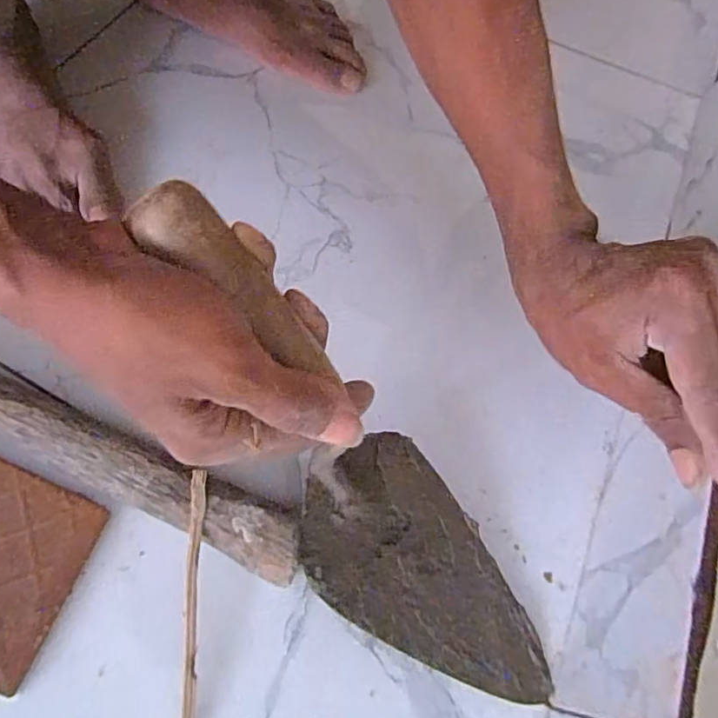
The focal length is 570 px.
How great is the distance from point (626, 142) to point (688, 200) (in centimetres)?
7.9

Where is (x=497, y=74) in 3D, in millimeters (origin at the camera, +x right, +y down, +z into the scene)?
(70, -148, 291)

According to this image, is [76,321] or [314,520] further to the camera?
[314,520]

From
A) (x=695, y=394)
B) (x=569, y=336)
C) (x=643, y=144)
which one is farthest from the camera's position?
(x=643, y=144)

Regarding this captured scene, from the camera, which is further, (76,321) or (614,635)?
(614,635)

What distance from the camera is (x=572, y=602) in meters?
0.34

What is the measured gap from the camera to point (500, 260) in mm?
418

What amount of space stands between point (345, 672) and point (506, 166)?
0.885 feet

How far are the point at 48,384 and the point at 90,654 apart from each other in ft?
0.48

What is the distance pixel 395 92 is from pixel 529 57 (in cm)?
20.2

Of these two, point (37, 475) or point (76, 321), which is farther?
point (37, 475)

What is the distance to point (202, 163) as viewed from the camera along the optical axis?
404 millimetres

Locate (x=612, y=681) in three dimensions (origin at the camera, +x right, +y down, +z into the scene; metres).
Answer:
(0.104, 0.135, 0.282)

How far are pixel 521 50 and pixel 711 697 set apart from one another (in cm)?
28.2

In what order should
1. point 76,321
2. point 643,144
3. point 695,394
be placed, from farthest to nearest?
point 643,144 → point 695,394 → point 76,321

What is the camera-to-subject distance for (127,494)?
11.45 inches

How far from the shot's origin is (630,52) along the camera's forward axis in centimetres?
55.9

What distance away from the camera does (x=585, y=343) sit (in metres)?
0.29

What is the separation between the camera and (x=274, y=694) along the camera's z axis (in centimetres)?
29.3

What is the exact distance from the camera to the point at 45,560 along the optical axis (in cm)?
28.0

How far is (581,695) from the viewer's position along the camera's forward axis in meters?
0.30

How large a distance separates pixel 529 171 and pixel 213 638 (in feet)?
0.95

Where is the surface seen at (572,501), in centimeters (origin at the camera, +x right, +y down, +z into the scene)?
(11.8, 7.8, 36.2)
